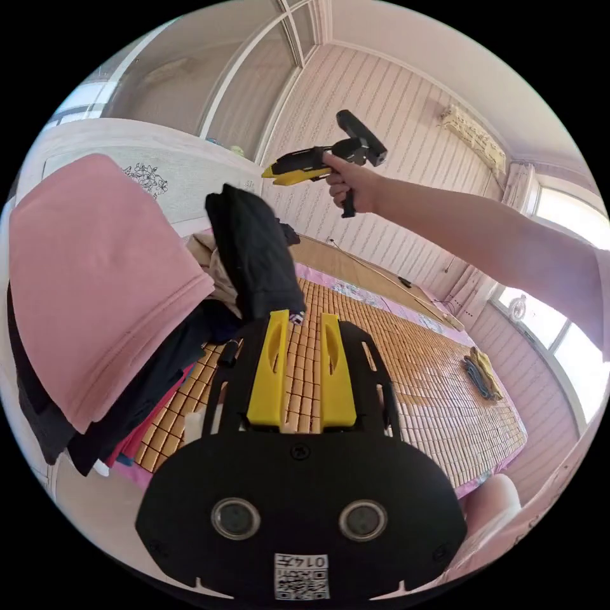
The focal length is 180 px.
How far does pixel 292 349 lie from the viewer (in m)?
0.458

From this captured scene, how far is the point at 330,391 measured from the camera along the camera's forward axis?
0.071 m

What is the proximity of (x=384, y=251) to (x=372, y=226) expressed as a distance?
0.297 metres

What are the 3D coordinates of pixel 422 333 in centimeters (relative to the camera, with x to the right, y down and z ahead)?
(63.1, 11.6, 86.5)

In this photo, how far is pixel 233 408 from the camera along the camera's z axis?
62 millimetres

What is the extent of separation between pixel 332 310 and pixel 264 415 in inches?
25.77

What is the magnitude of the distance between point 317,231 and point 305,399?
1.671m

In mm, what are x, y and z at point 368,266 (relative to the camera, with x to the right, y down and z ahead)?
(576, -434, 1616)

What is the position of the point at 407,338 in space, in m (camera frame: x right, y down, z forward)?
(0.458, 0.124, 0.747)

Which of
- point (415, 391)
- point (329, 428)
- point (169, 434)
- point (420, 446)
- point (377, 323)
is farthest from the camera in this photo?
point (377, 323)

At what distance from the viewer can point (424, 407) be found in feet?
1.404

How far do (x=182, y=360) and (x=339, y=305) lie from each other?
0.637 m

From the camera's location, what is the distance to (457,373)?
0.661m

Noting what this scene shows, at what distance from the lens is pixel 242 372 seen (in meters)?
0.076

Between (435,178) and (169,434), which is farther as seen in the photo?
(435,178)

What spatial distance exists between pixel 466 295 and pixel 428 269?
23.31 inches

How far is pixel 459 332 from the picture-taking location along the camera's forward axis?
47.29 inches

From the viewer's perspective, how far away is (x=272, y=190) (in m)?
1.479

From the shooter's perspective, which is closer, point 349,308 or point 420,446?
point 420,446

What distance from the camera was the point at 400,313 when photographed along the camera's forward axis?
957mm

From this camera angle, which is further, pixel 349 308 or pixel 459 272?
pixel 459 272

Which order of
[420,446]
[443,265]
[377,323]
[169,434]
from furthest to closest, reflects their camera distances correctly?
[443,265] > [377,323] > [420,446] > [169,434]

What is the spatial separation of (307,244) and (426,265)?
1.432 m
